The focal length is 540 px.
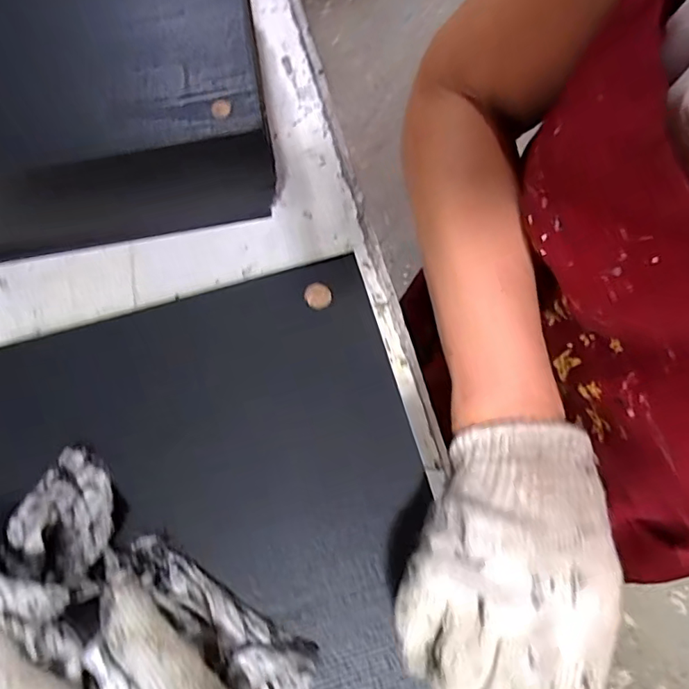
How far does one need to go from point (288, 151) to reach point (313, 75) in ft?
0.316

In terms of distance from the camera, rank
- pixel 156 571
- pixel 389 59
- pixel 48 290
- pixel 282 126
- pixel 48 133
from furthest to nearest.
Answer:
pixel 389 59 > pixel 282 126 > pixel 48 290 > pixel 48 133 > pixel 156 571

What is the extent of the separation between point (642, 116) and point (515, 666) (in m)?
0.200

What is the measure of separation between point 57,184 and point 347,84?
4.424ft

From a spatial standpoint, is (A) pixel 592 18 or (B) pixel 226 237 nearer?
(A) pixel 592 18

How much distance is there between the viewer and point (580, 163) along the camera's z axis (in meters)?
0.229

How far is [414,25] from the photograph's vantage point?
5.483ft

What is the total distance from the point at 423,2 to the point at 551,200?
1.757m

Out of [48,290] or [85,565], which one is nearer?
[85,565]

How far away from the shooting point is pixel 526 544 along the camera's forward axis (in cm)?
21.1

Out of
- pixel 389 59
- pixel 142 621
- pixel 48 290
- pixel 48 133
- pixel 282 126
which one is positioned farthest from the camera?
pixel 389 59

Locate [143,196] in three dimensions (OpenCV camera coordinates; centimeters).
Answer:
(-16.9, -12.4, 45.2)

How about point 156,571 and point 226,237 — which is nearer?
point 156,571

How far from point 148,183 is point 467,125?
0.864ft

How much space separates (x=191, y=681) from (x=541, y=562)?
0.492 ft

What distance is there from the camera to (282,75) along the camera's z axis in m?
0.574

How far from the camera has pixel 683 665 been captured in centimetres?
114.2

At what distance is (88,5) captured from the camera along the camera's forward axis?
1.460 feet

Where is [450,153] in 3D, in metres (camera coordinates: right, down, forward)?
(0.060, -0.109, 0.306)

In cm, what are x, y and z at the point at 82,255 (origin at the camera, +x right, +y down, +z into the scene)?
(-25.0, -8.5, 51.5)

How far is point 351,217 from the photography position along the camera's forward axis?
1.696 ft

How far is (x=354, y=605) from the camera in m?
0.262

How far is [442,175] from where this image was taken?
0.307 metres
